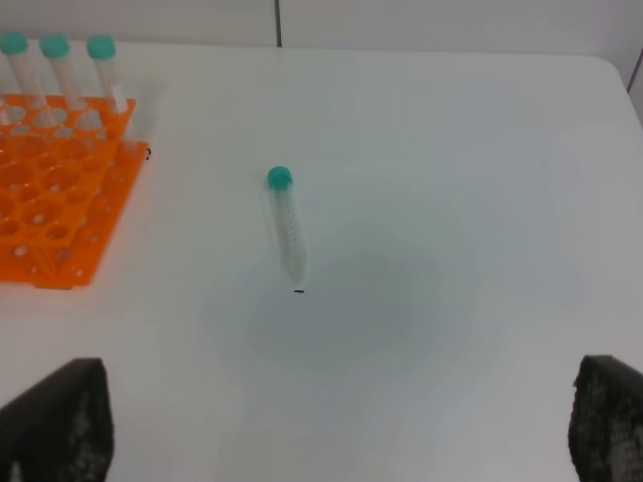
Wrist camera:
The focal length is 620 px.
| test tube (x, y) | <287, 226> |
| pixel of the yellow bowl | Not in this picture |
